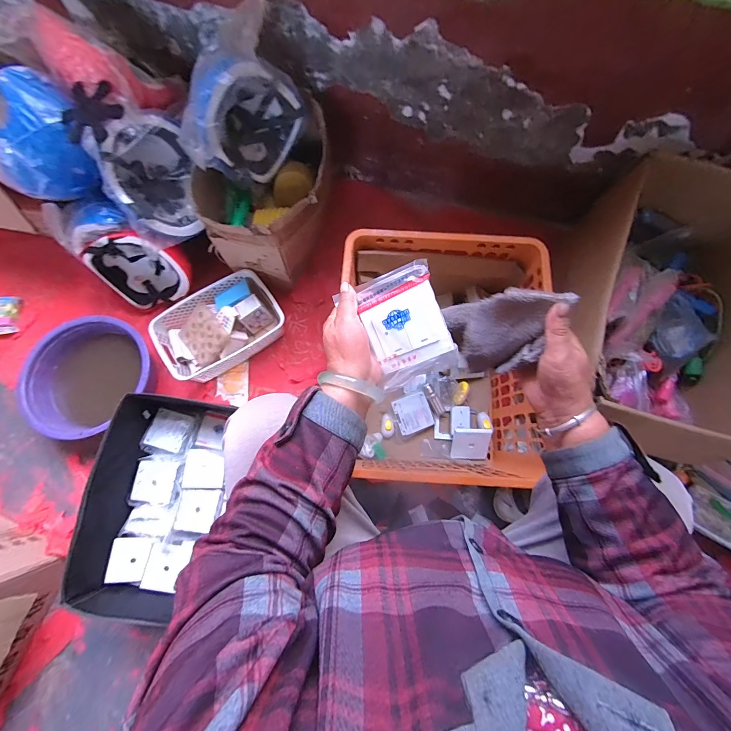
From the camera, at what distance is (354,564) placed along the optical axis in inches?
11.10

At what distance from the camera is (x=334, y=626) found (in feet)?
0.702

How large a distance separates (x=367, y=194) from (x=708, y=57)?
744 millimetres

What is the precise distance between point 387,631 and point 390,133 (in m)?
0.974

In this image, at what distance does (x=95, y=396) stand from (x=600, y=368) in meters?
1.171

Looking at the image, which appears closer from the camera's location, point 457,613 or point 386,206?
point 457,613

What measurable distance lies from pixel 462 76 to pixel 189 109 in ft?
1.760

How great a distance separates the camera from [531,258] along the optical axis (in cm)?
65.6

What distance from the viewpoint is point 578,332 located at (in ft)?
2.064

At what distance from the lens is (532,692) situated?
7.14 inches

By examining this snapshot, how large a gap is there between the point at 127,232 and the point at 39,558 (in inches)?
29.77

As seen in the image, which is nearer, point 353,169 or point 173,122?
point 173,122

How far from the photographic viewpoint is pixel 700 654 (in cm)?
23.9

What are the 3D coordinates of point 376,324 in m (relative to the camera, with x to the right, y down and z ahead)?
(0.013, -0.047, 0.375)

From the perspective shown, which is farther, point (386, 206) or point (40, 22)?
point (386, 206)

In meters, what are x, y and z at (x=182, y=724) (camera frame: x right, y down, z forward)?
(-0.087, 0.171, 0.156)

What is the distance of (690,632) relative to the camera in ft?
0.840

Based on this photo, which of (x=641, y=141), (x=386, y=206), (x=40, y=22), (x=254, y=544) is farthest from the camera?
(x=386, y=206)

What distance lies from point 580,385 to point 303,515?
0.989 feet

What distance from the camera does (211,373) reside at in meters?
0.884

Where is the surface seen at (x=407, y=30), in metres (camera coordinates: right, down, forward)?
(0.081, -0.638, 0.626)

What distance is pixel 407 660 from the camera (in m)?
0.200

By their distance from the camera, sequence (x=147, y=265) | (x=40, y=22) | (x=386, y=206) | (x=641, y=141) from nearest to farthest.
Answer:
(x=40, y=22)
(x=641, y=141)
(x=147, y=265)
(x=386, y=206)
